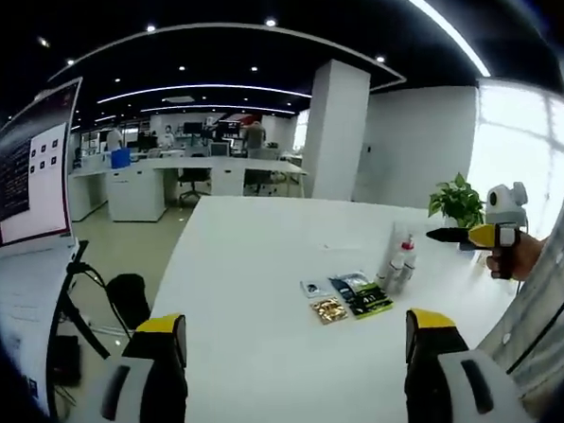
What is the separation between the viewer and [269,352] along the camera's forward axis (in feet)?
0.89

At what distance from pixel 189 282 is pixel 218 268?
0.09 m

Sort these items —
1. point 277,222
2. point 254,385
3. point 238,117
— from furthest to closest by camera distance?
1. point 238,117
2. point 277,222
3. point 254,385

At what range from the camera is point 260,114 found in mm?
5426

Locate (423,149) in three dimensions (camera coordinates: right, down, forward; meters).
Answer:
(2.012, -0.930, 2.255)

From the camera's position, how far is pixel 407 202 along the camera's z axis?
2.58 meters

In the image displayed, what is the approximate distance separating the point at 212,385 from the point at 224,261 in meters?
0.34

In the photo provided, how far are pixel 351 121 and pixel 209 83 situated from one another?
11.701 feet

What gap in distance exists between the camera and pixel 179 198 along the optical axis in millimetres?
3016

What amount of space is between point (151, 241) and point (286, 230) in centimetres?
181.2

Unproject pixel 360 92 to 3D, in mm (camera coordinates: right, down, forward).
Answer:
(1135, -1818, 2454)

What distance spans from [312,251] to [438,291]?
428mm

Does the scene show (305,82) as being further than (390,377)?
Yes

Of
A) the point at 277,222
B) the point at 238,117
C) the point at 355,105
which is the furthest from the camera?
the point at 238,117

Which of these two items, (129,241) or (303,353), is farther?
(129,241)

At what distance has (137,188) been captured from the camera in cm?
202.7

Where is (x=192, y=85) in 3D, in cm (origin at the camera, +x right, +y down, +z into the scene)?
(-222.4, -311.7, 384.5)

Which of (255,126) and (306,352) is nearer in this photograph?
(306,352)

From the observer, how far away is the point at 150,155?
365.1cm

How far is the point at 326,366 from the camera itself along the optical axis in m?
0.25

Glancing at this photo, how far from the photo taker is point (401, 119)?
260.1 centimetres

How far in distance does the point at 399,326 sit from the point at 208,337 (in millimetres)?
387

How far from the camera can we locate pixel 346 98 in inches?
97.33
